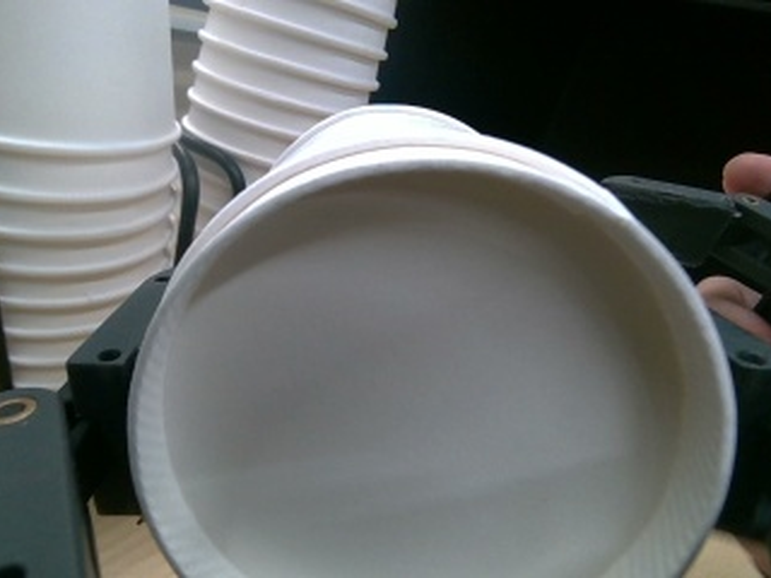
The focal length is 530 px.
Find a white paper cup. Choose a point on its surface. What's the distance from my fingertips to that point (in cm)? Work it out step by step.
Where the fingertips would meet: at (388, 323), depth ≈ 11.4 cm
White paper cup: at (463, 415), depth ≈ 7.8 cm
Ahead = object depth - fingertip depth = 7.8 - 11.4 = -3.6 cm
Right of the fingertips ≈ 0.8 cm
Down from the fingertips ≈ 1.1 cm
Distance = sqrt(ahead^2 + right^2 + down^2) = sqrt((-3.6)^2 + 0.8^2 + 1.1^2) = 3.8 cm
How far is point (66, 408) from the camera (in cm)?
7.8
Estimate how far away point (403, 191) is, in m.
0.068
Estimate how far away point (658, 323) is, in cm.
7.1
